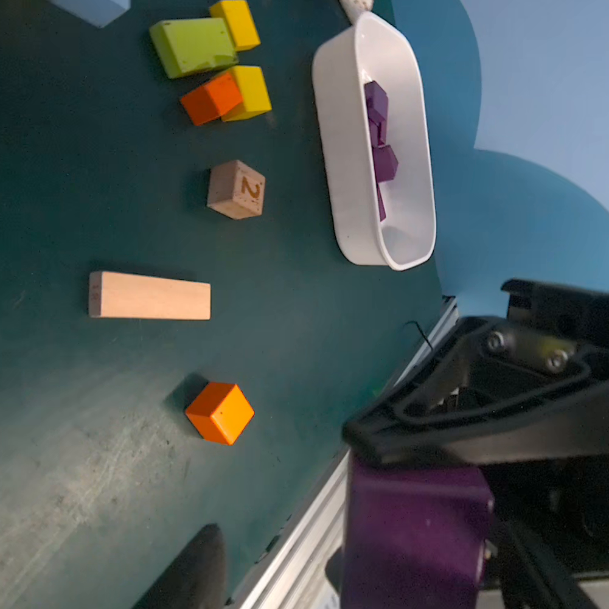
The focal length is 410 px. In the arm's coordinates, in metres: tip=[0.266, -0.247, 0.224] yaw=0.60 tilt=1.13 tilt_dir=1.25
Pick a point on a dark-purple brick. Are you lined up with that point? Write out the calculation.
Dark-purple brick: at (416, 538)
Spot straight below the gripper: (363, 529)
Error right in the picture ~ 0.004 m
Error up in the picture ~ -0.001 m
Picture right, in the arm's axes = (cos(yaw), sin(yaw)) = (cos(0.60), sin(0.60)) = (0.825, 0.565)
Picture up, in the arm's axes = (-sin(yaw), cos(yaw)) = (-0.565, 0.825)
Move = error right * picture right + error up * picture up = 0.004 * (0.825, 0.565) + (-0.001) * (-0.565, 0.825) = (0.004, 0.001) m
Target = tip + move = (0.266, -0.247) + (0.004, 0.001) = (0.270, -0.246) m
Distance to move = sqrt(0.004**2 + 0.001**2) = 0.004 m
Lined up (within 0.02 m)? 0.004 < 0.02, so yes
